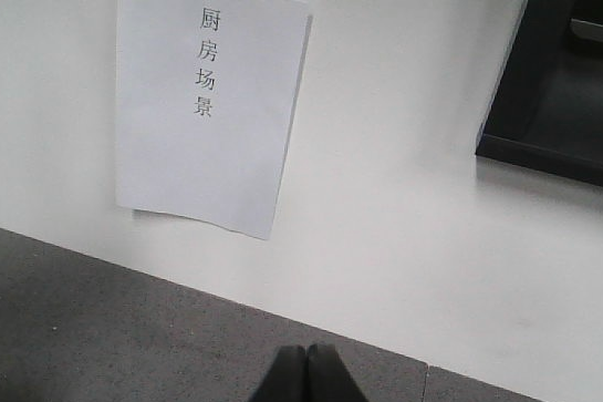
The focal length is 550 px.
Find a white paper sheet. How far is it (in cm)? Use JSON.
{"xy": [209, 67], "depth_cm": 62.3}
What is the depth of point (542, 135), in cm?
50.5
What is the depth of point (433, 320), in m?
0.70
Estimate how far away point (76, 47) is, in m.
0.67
